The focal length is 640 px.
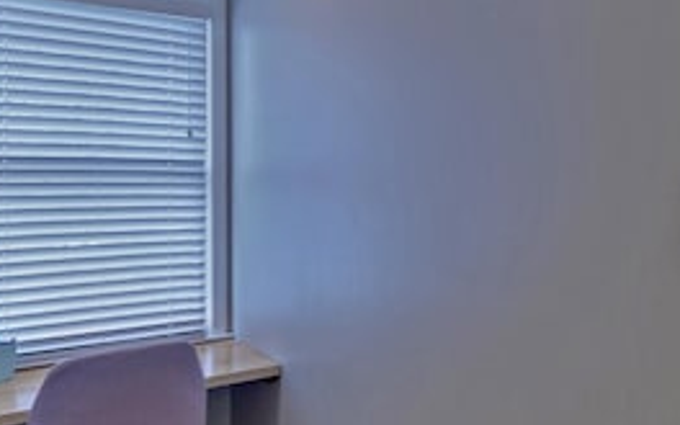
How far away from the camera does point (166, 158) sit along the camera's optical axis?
3051mm

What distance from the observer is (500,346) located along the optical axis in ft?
4.63

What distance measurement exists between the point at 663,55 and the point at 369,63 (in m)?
1.07

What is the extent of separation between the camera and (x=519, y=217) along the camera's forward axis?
1334mm

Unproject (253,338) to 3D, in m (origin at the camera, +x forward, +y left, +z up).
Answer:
(2.90, 0.31, -0.52)

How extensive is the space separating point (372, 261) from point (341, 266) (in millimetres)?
212

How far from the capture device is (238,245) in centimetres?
303

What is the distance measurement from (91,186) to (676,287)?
2.47 metres

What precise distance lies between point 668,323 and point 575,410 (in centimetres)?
30

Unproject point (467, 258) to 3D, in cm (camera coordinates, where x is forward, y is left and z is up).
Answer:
(151, -32, -11)

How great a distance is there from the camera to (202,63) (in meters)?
3.08

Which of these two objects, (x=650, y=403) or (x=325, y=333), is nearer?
(x=650, y=403)

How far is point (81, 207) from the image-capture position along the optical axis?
2914mm

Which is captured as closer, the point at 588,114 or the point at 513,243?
the point at 588,114

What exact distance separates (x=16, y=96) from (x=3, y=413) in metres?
1.18

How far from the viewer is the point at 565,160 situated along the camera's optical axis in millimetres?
1200

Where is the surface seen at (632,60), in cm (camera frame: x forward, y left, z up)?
(103, -52, 27)

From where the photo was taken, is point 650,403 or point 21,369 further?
point 21,369

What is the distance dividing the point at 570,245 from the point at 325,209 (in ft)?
3.73

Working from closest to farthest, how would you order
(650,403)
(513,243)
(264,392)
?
1. (650,403)
2. (513,243)
3. (264,392)

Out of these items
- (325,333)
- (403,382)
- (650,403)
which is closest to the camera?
(650,403)

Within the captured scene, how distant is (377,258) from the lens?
1.92 meters

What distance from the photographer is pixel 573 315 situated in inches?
47.3
